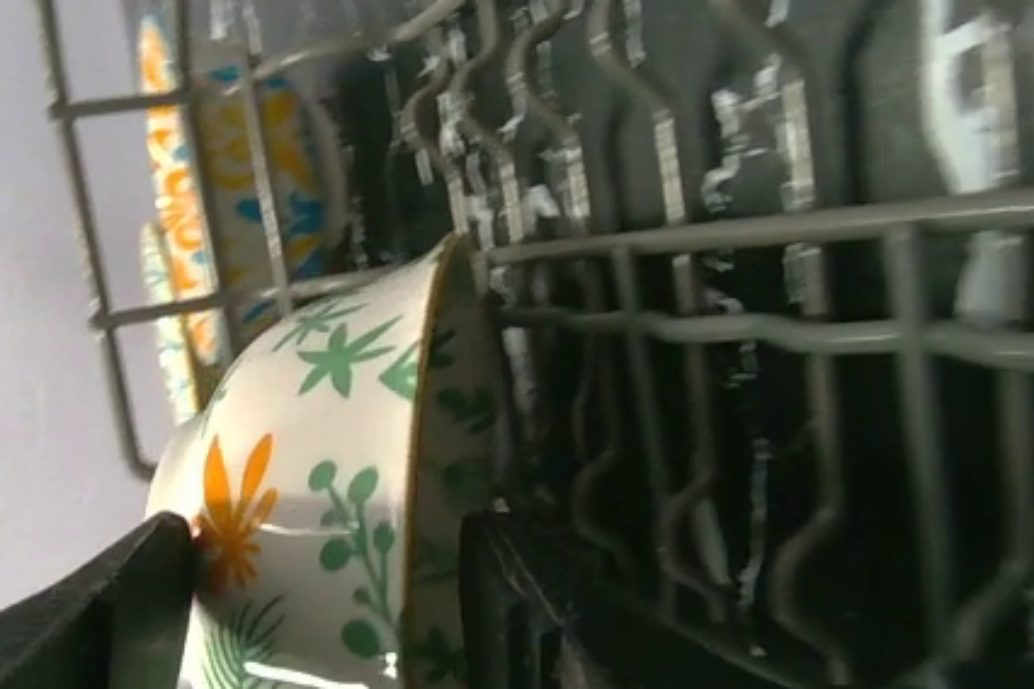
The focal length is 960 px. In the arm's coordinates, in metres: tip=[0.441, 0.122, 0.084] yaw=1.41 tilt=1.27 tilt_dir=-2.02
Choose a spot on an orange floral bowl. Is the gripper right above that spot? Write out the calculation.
Orange floral bowl: pixel (326, 476)
Going straight down, the gripper lands at: (328, 526)
Offset right in the image ≈ 0.008 m
Offset up in the image ≈ 0.017 m
Image right, in the arm's axes = (cos(yaw), sin(yaw)) = (cos(1.41), sin(1.41)) = (0.160, 0.987)
Image up, in the arm's axes = (-sin(yaw), cos(yaw)) = (-0.987, 0.160)
Move = offset right × image right + offset up × image up = 0.008 × (0.160, 0.987) + 0.017 × (-0.987, 0.160) = (-0.015, 0.011) m
New position = tip + move = (0.441, 0.122) + (-0.015, 0.011) = (0.426, 0.133) m
Length of the move = √((-0.015)² + 0.011²) = 0.019 m
Lined up (within 0.02 m)? 0.019 < 0.02, so yes
